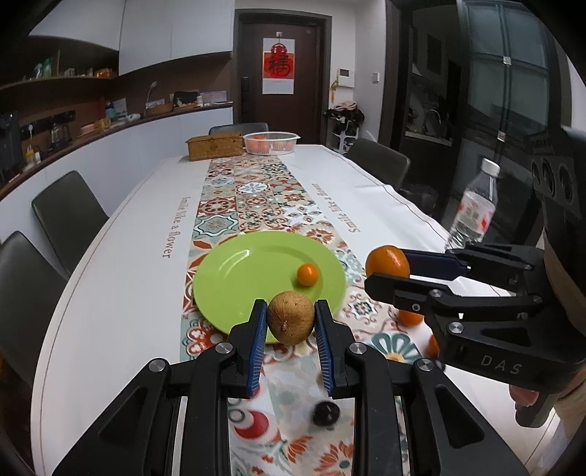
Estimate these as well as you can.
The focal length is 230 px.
In the comparison between the woven box and the green plate, the closer to the camera is the green plate.
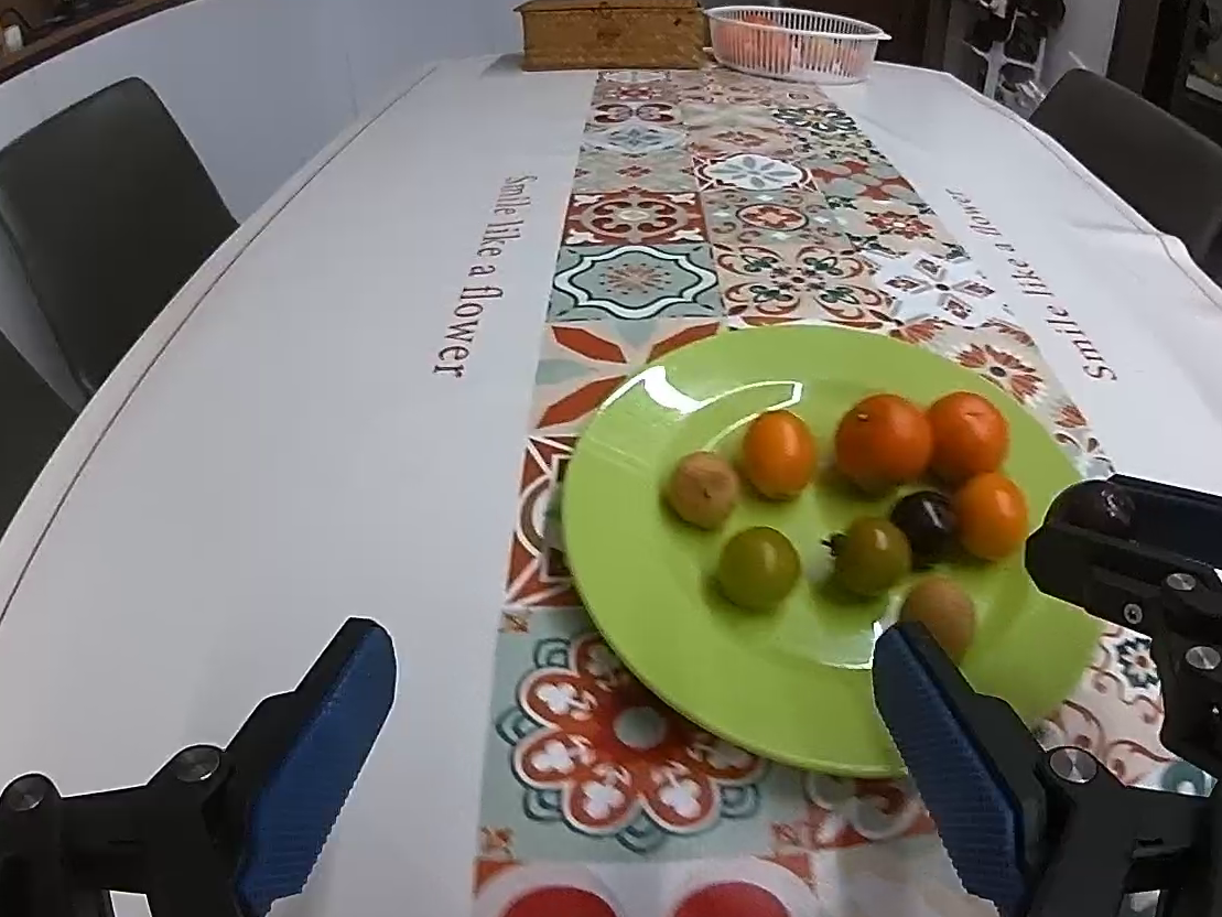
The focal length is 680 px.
In the comparison between the white basket and the orange tomato near (779, 453), the closer to the camera is the orange tomato.
